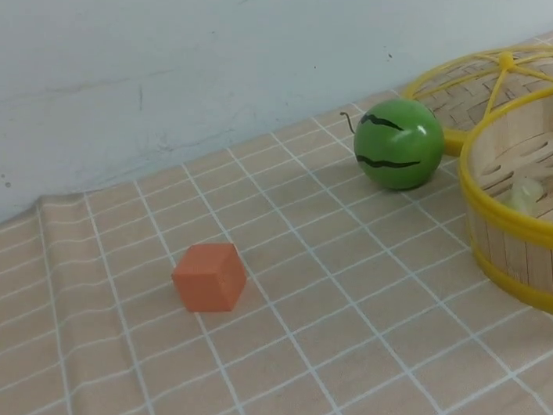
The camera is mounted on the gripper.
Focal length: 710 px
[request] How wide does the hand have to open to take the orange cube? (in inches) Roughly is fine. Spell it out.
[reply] two inches
